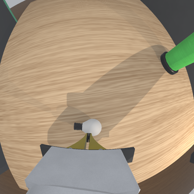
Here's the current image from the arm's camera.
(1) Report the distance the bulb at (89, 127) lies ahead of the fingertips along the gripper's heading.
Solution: 0.4 in forward.
